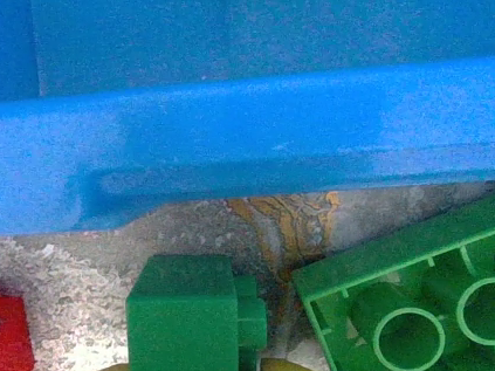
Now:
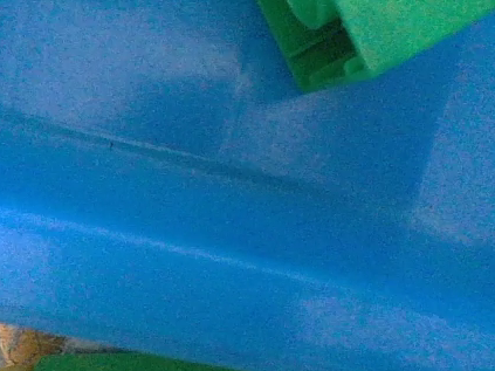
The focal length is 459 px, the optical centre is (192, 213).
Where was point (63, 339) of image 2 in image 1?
[323, 246]
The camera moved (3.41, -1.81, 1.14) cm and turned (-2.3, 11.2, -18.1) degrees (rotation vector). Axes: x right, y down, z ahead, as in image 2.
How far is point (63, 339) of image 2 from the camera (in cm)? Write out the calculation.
In image 1: (323, 246)
Lens distortion: small
With the camera's turn undone = (323, 246) rotated by (2.3, -11.2, 18.1) degrees = (218, 251)
Disparity in x = 218 − 63 = 155 px
Pixels from centre = 218 − 192 = 26 px
Depth = (focal length × move right − pixels from centre × move ahead) ÷ disparity = (459 × 3.41 − 26 × 1.14) ÷ 155 = (1565.19 − 29.64) ÷ 155 = 1535.55 ÷ 155 = 9.9 cm
